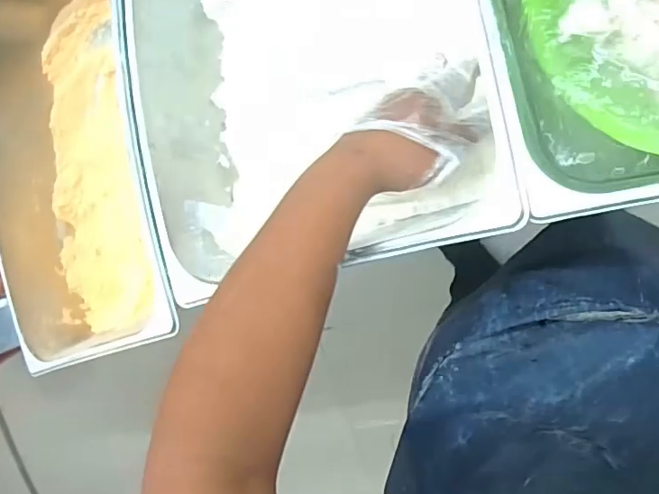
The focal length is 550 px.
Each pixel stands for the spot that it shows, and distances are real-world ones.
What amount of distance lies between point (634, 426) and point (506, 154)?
0.645 ft

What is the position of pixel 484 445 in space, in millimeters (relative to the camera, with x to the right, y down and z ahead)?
(92, 122, 313)

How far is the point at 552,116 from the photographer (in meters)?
0.400

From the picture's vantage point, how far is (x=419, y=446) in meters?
0.367

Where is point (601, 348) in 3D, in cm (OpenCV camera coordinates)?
(16.8, 6.2, 31.0)

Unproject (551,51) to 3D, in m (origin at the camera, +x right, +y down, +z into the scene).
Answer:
(0.161, -0.158, 0.388)

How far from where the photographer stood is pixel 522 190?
357 millimetres

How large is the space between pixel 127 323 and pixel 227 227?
21.5cm

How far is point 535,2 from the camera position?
1.268ft

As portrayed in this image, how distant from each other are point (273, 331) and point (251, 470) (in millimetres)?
79

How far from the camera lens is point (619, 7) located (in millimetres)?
353

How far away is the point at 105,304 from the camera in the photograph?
718 millimetres

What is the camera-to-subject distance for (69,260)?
731 mm

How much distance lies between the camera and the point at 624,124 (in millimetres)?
370

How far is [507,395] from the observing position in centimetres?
35.1
